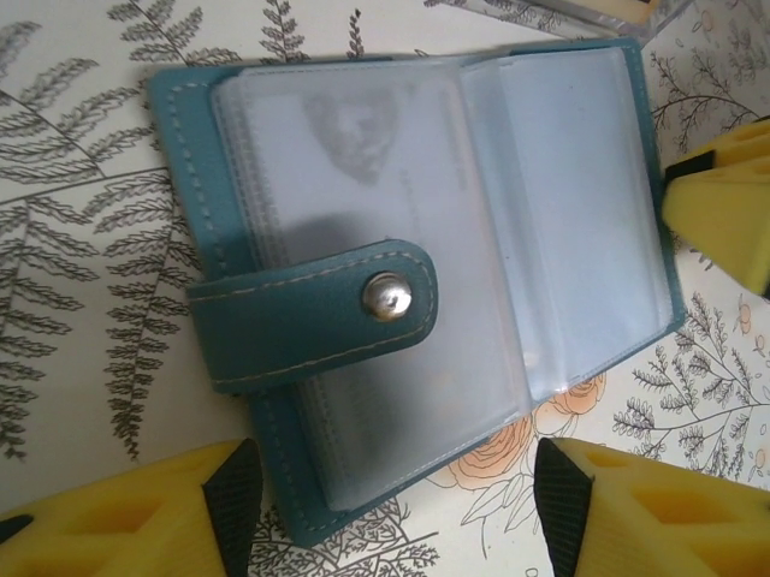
Find the gripper displacement, left-right and up-down in the camera view, that aligns it with the teal strap. (Unit: inches) Number only. Positive means left and down.
(+0.8, -1.1)
In this wrist-cam shot, is the card holder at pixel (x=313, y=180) on the left or the right side of the fingers?
left
Along the gripper's pointing direction, would the card holder lie beyond a 0.64 inches advance? Yes or no?
yes
How far must the jaws travel forward to reach the level of the metal snap (inches)? Number only.
0.4
With depth held fixed, what translation aligns the gripper with the metal snap (inches)? Number only. Count left and down as positive.
(+0.1, -1.3)
